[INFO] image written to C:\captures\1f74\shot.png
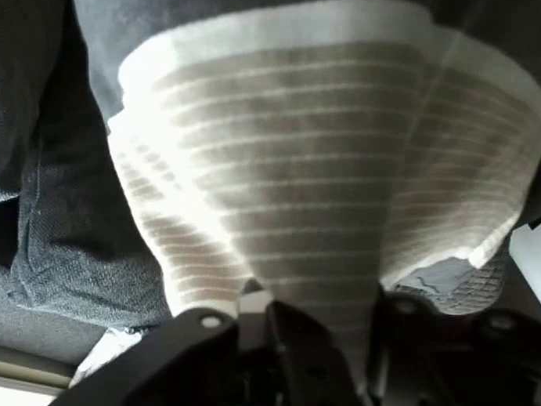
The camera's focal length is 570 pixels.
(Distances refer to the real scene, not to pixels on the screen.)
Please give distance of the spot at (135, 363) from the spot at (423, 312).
Roughly 0.06 metres in a straight line.
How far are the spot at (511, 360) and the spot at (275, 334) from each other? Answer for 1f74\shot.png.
About 0.05 metres.
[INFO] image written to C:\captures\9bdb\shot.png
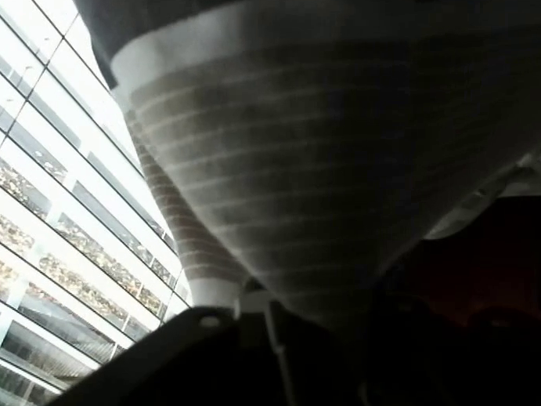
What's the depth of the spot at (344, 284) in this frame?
Somewhere near 0.11 metres.
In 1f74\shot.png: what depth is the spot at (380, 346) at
The depth is 0.13 metres.
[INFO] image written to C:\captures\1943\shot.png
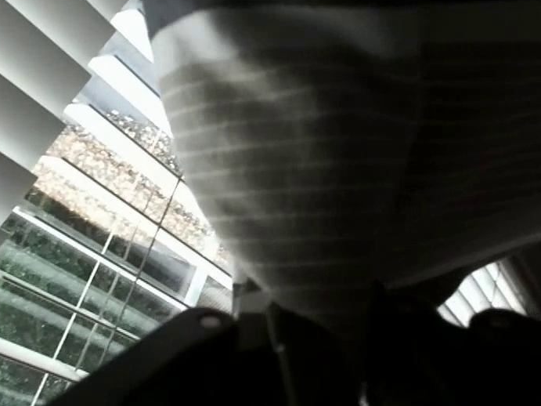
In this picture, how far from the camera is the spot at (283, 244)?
It's roughly 0.12 metres from the lens.
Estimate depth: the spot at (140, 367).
Estimated at 0.10 metres.
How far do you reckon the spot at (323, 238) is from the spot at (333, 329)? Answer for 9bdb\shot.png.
I'd say 0.02 metres.
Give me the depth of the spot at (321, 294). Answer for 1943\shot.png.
0.12 metres or so.
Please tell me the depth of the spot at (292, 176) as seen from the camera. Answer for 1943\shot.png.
Approximately 0.11 metres.
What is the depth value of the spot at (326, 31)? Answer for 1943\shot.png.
Somewhere near 0.11 metres.
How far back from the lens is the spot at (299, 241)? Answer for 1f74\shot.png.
The camera is 0.13 metres from the spot at (299, 241).
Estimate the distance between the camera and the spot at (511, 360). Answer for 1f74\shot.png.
I'd say 0.12 metres.
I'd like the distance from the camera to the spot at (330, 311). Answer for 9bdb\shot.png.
0.12 metres from the camera.
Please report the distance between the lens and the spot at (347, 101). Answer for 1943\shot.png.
0.11 metres or so.
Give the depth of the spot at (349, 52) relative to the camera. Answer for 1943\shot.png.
The spot at (349, 52) sits about 0.11 metres away.
